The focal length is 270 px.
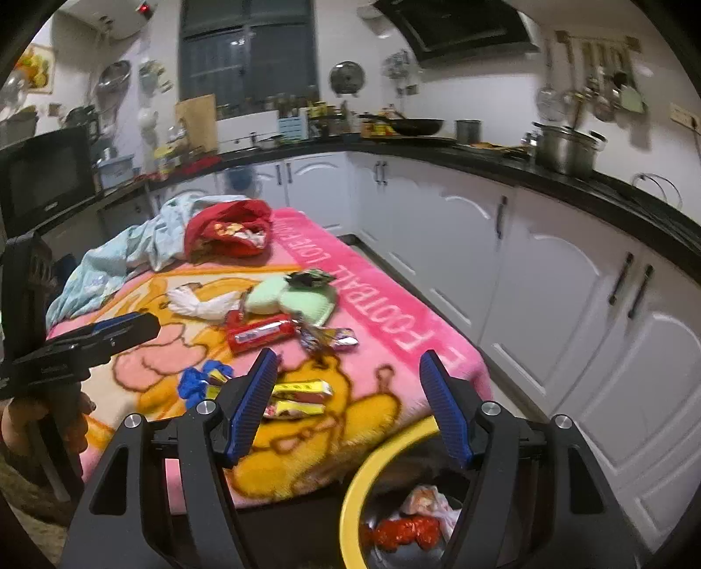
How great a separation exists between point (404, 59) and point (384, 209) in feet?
4.363

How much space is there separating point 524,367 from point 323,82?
2297 mm

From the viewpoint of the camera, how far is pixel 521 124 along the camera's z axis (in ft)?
2.942

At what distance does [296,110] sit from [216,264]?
1816 millimetres

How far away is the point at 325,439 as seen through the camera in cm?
22.6

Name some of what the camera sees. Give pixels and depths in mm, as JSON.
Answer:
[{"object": "pink cartoon-printed blanket", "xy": [394, 315], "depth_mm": 379}, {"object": "yellow-rimmed bin", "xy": [377, 455], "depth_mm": 249}, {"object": "pale green sponge", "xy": [289, 300], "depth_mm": 369}]

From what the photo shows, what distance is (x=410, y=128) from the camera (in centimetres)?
119.5

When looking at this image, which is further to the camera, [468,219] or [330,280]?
[468,219]

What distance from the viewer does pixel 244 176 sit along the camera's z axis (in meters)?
1.373

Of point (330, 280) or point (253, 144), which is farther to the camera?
point (253, 144)

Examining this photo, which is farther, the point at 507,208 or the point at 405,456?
the point at 507,208

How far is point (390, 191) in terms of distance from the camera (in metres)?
1.243

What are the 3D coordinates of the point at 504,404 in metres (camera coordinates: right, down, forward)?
(0.560, 0.420, 0.779)

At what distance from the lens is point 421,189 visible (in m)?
1.007

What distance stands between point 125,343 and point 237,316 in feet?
0.736

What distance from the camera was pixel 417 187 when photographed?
3.376ft

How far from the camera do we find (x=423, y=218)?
3.468ft

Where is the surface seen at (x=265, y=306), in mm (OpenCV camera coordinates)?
(-120, 27, 375)
